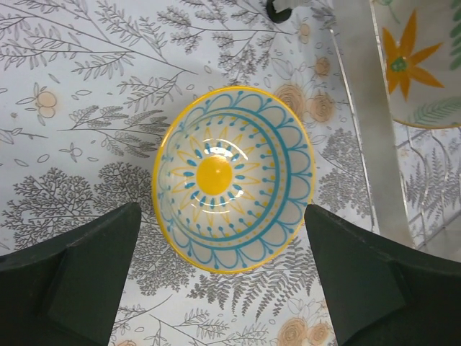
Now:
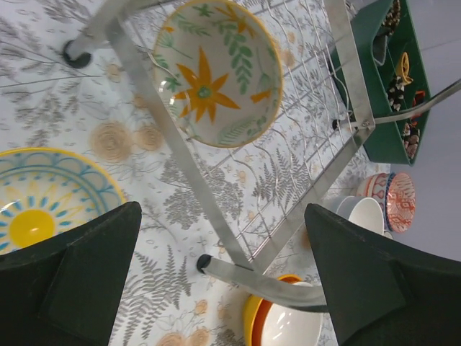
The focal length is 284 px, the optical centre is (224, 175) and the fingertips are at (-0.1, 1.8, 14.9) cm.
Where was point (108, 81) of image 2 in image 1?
[297, 40]
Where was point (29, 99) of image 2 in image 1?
[231, 46]
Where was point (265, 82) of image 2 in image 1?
out of view
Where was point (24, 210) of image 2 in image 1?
[211, 155]
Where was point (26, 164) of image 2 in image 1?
[237, 105]
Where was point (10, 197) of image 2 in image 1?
[204, 138]
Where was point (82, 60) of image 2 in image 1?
[283, 15]
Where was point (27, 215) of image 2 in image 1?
[212, 161]
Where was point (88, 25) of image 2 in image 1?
out of view
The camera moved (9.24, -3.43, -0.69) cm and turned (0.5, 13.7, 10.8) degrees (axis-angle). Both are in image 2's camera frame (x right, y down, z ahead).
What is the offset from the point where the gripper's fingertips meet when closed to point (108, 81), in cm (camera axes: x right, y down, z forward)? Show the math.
Same point in image 1: (297, 40)
Lens distortion: small
Corrected for the turn = (297, 40) rotated by (-0.5, -13.7, -10.8) degrees = (202, 41)
Parallax in x = 202 - 108 = 94 px
Pixels from centre = 202 - 224 = -22 px
Depth = (focal length * move right - pixels from centre * move ahead) / parallax = (284 * 9.24 - (-22) * (-0.69)) / 94 = (2624.16 - 15.18) / 94 = 2608.98 / 94 = 27.8 cm
Right of the camera: about -11.5 cm
Down from the camera: about -9.3 cm
Offset = (right, down, depth) - fingertips = (-11.5, -9.3, 27.8) - (-0.1, 1.8, 14.9) = (-11.4, -11.1, 12.9) cm
Between the fingers? no
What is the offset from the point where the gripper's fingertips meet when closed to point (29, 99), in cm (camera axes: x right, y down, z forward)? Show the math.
Same point in image 1: (231, 46)
Lens distortion: small
Corrected for the turn = (231, 46) rotated by (-0.5, -13.7, -10.8) degrees = (137, 52)
Parallax in x = 137 - 29 = 108 px
Pixels from centre = 137 - 224 = -87 px
Depth = (focal length * move right - pixels from centre * move ahead) / parallax = (284 * 9.24 - (-87) * (-0.69)) / 108 = (2624.16 - 60.03) / 108 = 2564.13 / 108 = 23.7 cm
Right of the camera: about -16.6 cm
Down from the camera: about -6.5 cm
Offset = (right, down, depth) - fingertips = (-16.6, -6.5, 23.7) - (-0.1, 1.8, 14.9) = (-16.5, -8.3, 8.8) cm
Between the fingers? no
